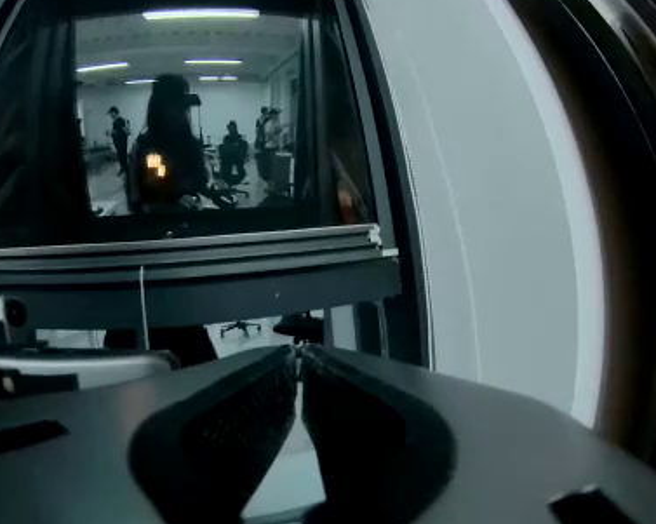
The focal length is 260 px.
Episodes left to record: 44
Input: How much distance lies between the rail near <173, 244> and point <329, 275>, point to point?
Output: 263 mm
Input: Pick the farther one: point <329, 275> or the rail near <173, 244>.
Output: Point <329, 275>
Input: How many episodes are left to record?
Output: There are 44 episodes left to record.
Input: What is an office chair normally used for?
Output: It is normally used for sitting on, often while working at a desk.
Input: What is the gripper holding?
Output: Nothing visible
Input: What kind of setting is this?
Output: It is an indoor room that looks like a workspace or lab, with ceiling lights and several people.
